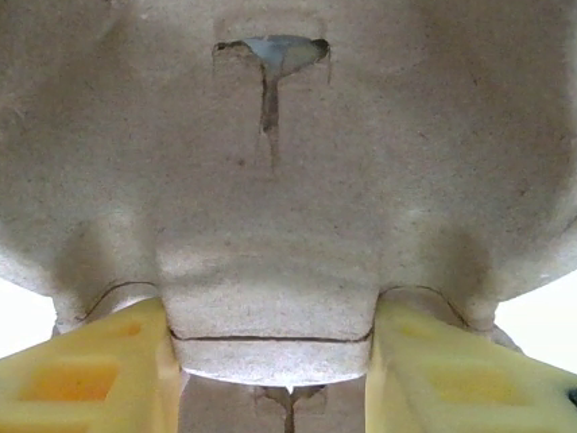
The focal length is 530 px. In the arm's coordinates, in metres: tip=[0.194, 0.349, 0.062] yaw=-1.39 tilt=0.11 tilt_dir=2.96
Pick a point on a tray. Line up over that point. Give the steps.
Tray: at (268, 155)
Where the gripper would land: (273, 331)
Error right in the picture ≈ -0.002 m
Error up in the picture ≈ 0.028 m
Picture right, in the arm's axes = (cos(yaw), sin(yaw)) = (cos(-1.39), sin(-1.39)) = (0.180, -0.984)
Picture up, in the arm's axes = (-sin(yaw), cos(yaw)) = (0.984, 0.180)
Move = error right * picture right + error up * picture up = -0.002 * (0.180, -0.984) + 0.028 * (0.984, 0.180) = (0.027, 0.007) m
Goal = tip + move = (0.194, 0.349) + (0.027, 0.007) = (0.221, 0.356) m
Length of the move = sqrt(0.027^2 + 0.007^2) = 0.028 m
Lined up to begin with (within 0.02 m)? 0.028 >= 0.02, so no
